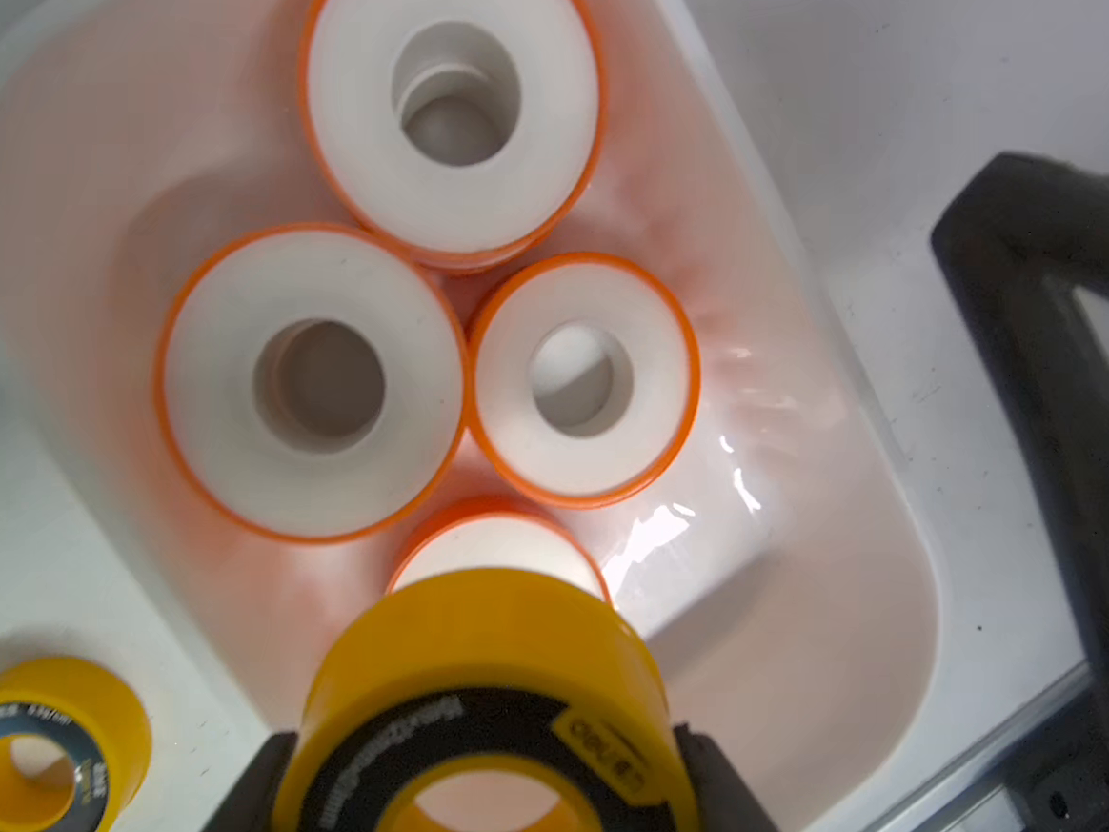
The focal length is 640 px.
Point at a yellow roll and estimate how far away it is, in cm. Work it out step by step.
Location: (489, 670)
Endpoints: (283, 780), (684, 771)
Apparent size = √((684 − 283)² + (780 − 771)²) = 401 px
Real size ≈ 4.7 cm
Distance = focal length × real size / apparent size = 640 × 4.7 / 401 = 7.5 cm
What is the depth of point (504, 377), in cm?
18.0
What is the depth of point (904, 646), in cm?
16.8
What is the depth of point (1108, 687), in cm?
9.0
